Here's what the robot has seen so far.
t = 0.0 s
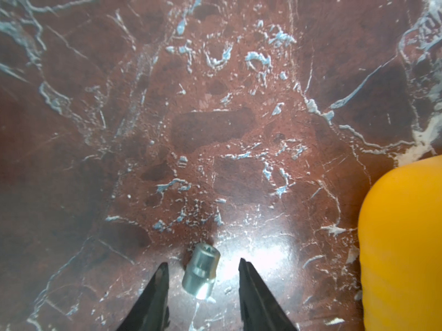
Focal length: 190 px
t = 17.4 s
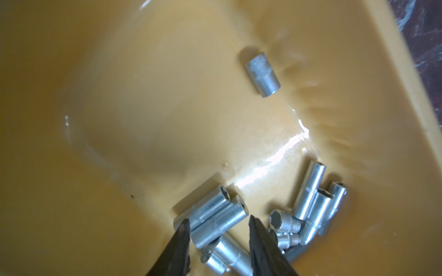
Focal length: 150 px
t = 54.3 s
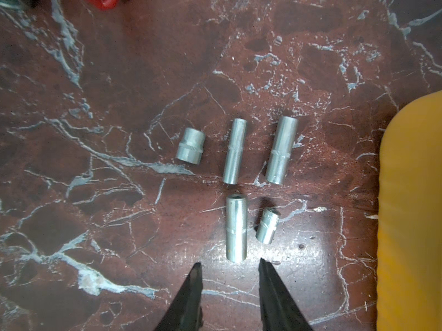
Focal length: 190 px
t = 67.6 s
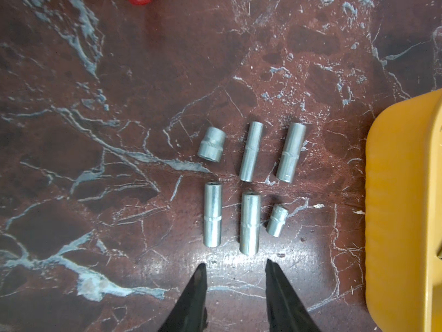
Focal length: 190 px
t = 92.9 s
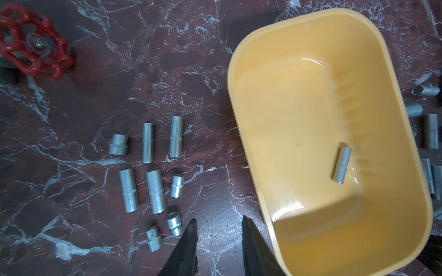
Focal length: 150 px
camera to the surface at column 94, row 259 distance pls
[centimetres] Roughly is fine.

approximately 19 centimetres

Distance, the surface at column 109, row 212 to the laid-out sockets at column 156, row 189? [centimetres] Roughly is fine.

approximately 7 centimetres

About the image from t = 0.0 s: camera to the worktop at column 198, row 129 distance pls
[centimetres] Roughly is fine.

approximately 11 centimetres

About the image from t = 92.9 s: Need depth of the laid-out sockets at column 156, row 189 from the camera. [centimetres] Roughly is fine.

approximately 19 centimetres

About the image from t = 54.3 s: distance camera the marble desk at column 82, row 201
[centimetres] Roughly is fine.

approximately 16 centimetres

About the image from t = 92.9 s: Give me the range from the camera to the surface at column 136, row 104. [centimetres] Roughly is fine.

approximately 20 centimetres

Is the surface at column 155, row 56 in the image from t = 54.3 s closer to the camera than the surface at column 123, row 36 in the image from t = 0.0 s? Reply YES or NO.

NO

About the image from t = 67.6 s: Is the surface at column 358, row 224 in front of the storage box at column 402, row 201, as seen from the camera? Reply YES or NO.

NO

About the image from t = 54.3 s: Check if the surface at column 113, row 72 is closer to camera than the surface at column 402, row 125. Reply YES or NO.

NO

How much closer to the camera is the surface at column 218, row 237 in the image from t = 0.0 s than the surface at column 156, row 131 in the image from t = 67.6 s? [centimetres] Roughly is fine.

3 centimetres

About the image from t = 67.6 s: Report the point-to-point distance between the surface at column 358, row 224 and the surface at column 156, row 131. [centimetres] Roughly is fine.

approximately 21 centimetres

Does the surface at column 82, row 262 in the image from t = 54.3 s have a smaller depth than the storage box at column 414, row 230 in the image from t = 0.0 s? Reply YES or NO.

NO

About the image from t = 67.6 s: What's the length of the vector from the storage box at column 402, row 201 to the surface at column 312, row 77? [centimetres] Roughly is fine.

approximately 12 centimetres

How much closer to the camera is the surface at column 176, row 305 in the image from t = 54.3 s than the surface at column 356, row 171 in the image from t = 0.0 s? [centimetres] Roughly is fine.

7 centimetres

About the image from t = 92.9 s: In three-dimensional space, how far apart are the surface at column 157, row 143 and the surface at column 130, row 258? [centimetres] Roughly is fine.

approximately 14 centimetres

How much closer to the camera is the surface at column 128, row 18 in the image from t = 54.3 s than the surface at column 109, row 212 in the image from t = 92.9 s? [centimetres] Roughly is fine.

5 centimetres

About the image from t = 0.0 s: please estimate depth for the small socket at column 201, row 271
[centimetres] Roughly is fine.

approximately 10 centimetres

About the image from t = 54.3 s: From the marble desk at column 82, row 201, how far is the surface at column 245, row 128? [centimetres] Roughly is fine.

approximately 14 centimetres

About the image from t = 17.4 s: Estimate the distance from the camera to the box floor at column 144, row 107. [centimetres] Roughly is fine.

approximately 11 centimetres

